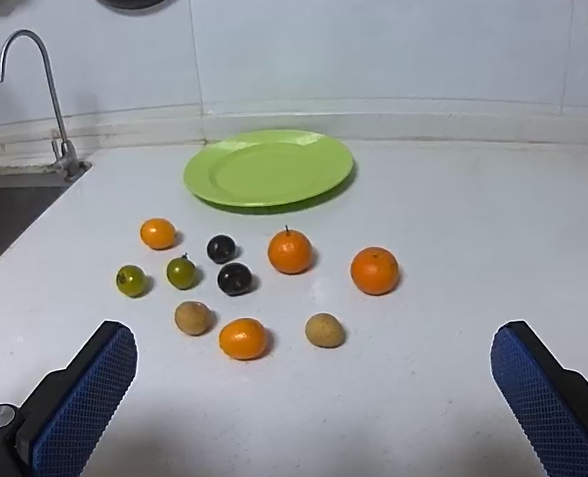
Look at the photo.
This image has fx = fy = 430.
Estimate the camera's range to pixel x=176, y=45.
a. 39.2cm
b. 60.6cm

b

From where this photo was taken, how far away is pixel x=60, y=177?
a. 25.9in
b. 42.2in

a

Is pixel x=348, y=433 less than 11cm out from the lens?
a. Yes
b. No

b

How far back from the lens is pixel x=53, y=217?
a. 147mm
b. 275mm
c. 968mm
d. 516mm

d

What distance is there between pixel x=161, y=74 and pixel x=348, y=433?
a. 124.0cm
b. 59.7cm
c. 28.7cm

b

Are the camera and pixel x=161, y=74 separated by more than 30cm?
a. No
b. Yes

b

